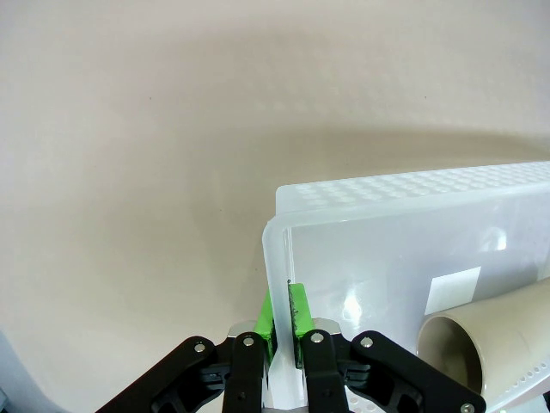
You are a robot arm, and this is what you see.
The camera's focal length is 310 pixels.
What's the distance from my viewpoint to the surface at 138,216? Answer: 22.4 centimetres
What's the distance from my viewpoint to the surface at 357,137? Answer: 19.3 centimetres
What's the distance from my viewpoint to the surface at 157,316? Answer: 26.0 centimetres
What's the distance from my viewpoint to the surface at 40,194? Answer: 22.1 centimetres
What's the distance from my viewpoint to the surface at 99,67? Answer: 18.2 centimetres
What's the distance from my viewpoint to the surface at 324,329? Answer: 11.1 centimetres
